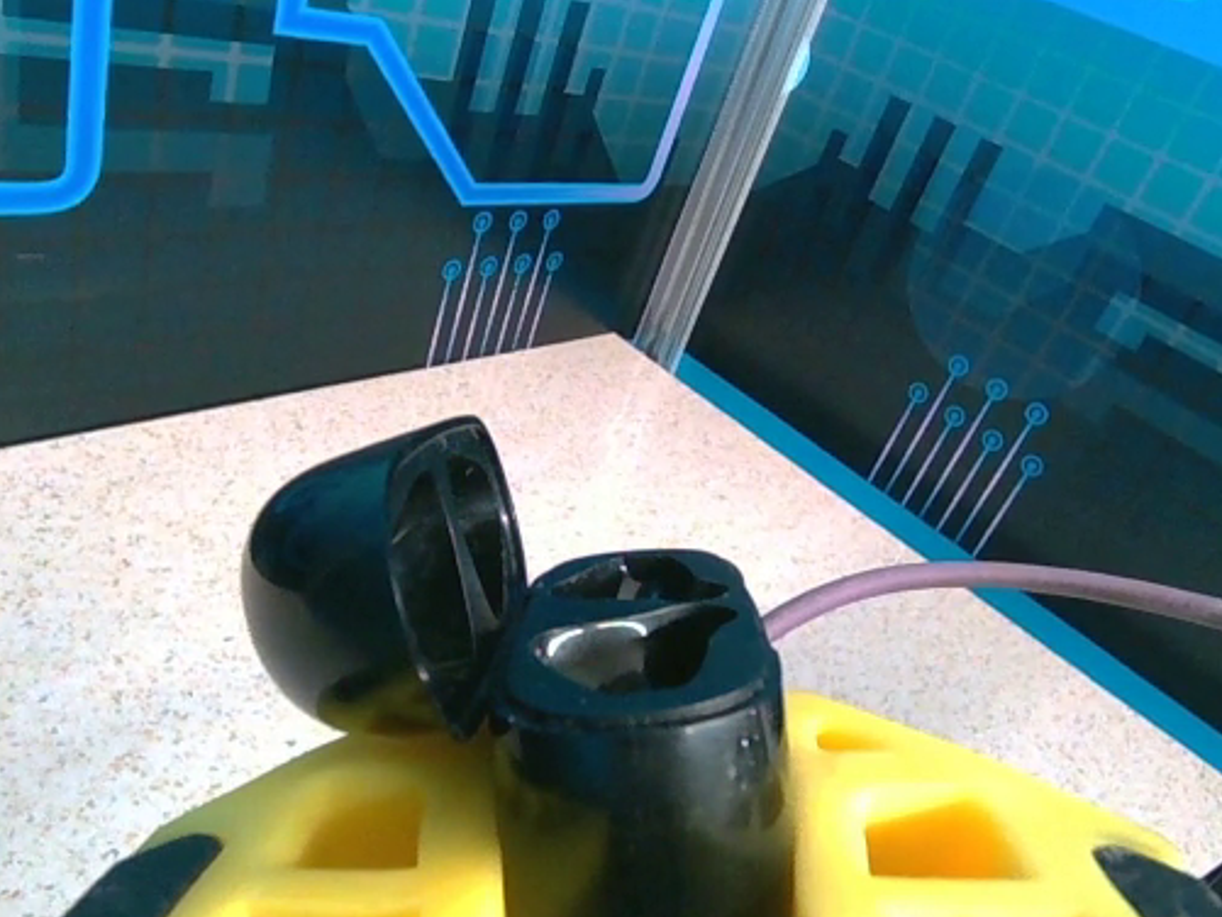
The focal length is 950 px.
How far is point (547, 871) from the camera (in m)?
0.063
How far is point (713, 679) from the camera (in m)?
0.066
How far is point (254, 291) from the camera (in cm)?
60.2
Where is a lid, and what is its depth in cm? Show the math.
Location: (384, 576)
Edges: (355, 453), (416, 727)
Span in pixels = √((416 - 355)² + (727 - 453)²) = 281 px
True span ≈ 2.2 cm
Depth = focal length × true span / span in pixels = 950 × 2.2 / 281 = 7.4 cm
